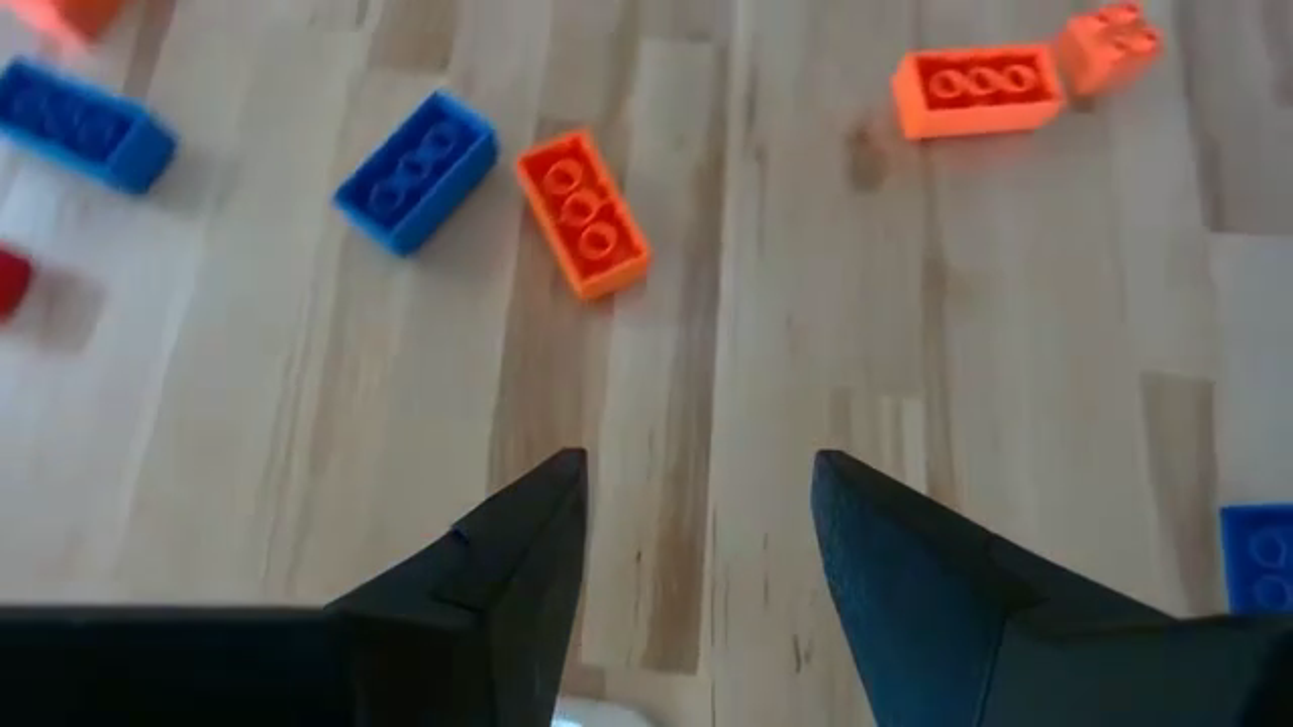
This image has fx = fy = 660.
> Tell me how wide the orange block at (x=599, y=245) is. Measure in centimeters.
3.4 cm
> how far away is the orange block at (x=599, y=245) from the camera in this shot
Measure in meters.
0.268 m
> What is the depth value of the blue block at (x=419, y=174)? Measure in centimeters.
27.1 cm
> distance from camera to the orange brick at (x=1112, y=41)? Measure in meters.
0.296 m
